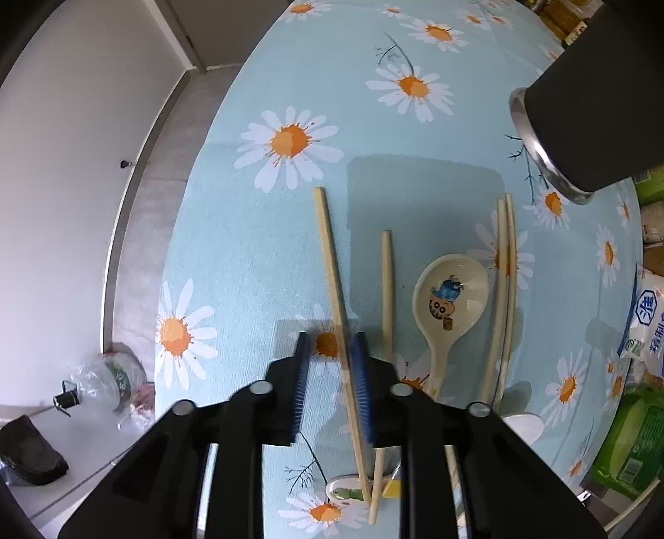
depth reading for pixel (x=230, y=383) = 12.7 cm
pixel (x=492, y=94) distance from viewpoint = 13.9 cm
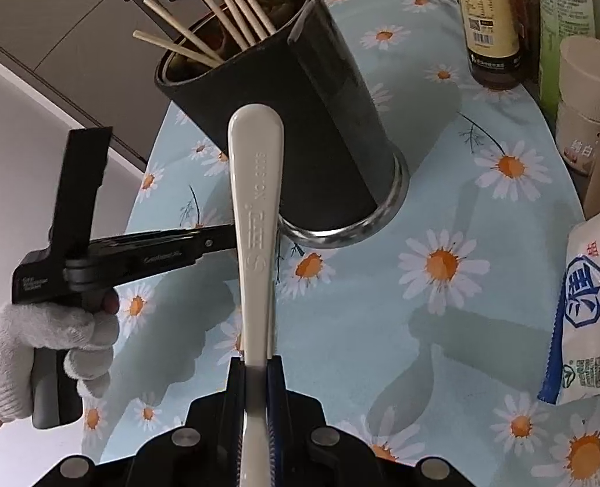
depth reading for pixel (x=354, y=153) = 21.2 cm
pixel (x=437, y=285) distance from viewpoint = 22.2 cm
